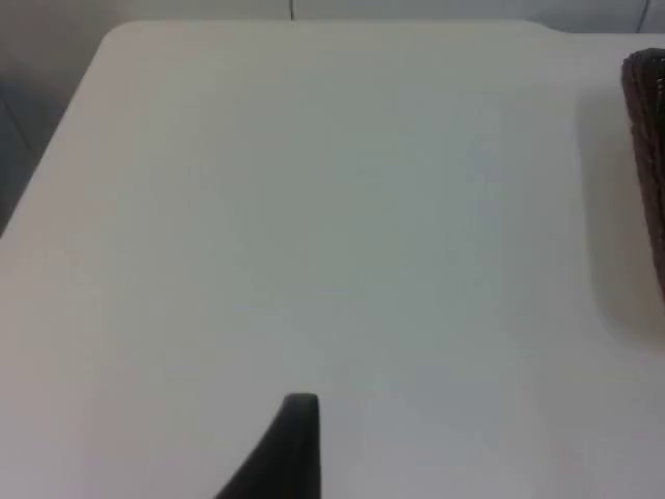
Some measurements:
Input: Estimate the camera's range to the spot at (442, 410).
Output: Maybe 0.425 m.
Input: Pick the nearer of the spot at (504, 261) and the spot at (616, 435).
Output: That's the spot at (616, 435).
Input: Where along the depth axis is the spot at (411, 358), counting from the camera?
Output: I'd say 0.451 m.
Input: Is the spot at (609, 104) at a shallower depth than the spot at (497, 423)?
Output: no
Input: Determine whether the spot at (420, 188) is positioned at a distance of less than 0.96 m from the camera.
Output: yes
